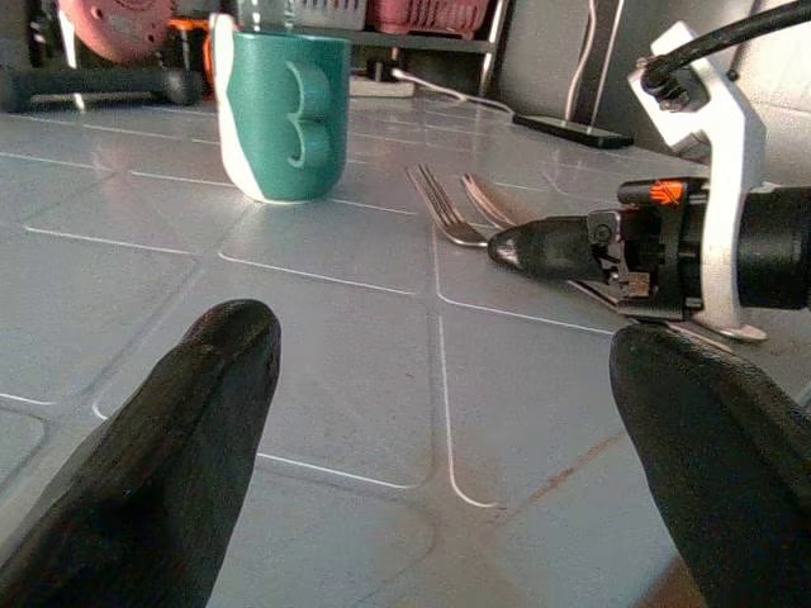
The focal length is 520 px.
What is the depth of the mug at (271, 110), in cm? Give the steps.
Real span ≈ 7.2 cm
Opposite edges: (217, 110), (347, 110)
Apparent span = 347 - 217 = 130 px
Distance = focal length × real span / apparent span = 520 × 7.2 / 130 = 28.8 cm
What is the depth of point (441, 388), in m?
0.176
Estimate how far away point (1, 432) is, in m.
0.141
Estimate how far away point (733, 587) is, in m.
0.067
